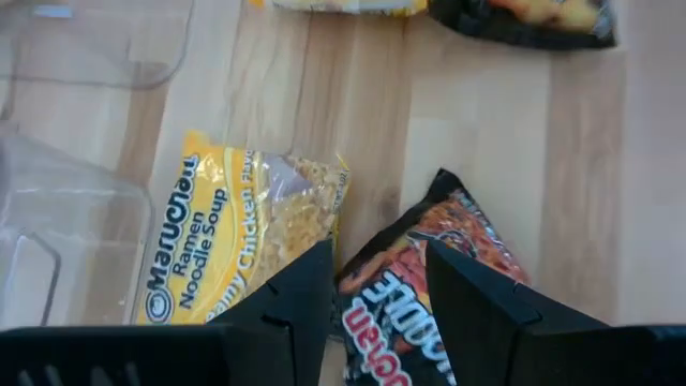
Pixel (44,218) to pixel (402,271), how far? I need it in metres. Just the number. -> 0.258
Which is nearer in depth, pixel (402,271) or pixel (379,217)? -> pixel (402,271)
Guess how far pixel (441,312) is from the lens. I need it in metres. Just the number. -> 0.092
camera to pixel (62,27) distance pls
I need it in metres. Just the number. -> 0.271
